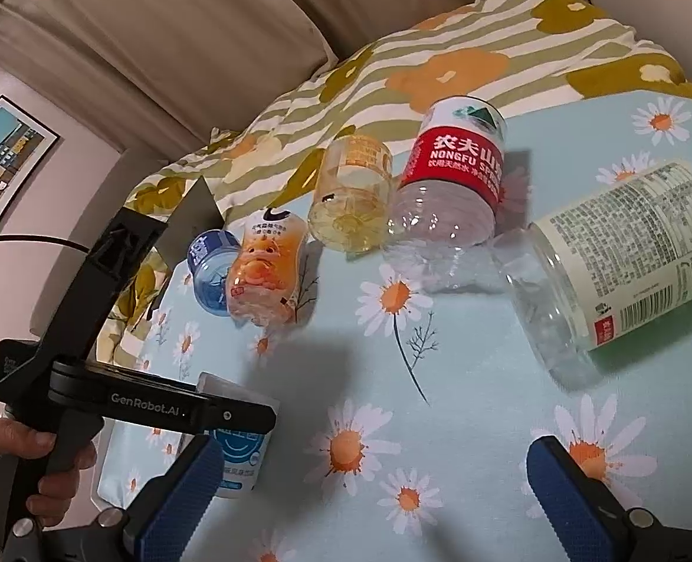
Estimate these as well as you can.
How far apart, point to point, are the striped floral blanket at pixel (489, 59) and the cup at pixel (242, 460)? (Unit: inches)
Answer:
I get 33.6 in.
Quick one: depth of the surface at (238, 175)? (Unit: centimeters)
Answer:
Looks like 111.9 cm.
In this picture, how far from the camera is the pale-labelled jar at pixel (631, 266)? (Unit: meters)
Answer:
Around 0.101 m.
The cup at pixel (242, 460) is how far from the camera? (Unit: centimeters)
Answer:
Roughly 20.5 cm from the viewpoint.
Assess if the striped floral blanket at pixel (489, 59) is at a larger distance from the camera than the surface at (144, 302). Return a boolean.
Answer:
False
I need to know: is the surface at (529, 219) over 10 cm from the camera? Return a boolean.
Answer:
True
